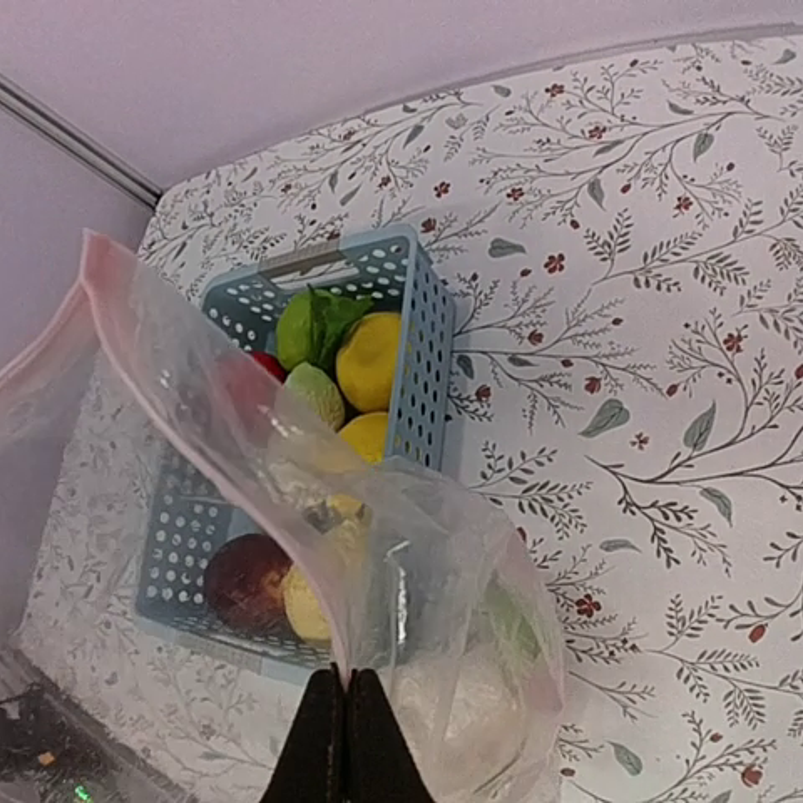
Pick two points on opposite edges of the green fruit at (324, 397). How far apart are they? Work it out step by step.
True size: about 4.7 cm
Edges: (293, 370), (343, 414)
Size in the image = sqrt((343 - 293)^2 + (414 - 370)^2) = 67 px
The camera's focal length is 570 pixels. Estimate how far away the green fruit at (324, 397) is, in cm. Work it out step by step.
Depth = focal length * true size / size in the image = 570 * 4.7 / 67 = 40.0 cm
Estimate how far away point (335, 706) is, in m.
0.08
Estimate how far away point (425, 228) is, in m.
0.47
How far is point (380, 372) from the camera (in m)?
0.37
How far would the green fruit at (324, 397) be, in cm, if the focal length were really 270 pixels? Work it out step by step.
Depth = focal length * true size / size in the image = 270 * 4.7 / 67 = 18.9 cm
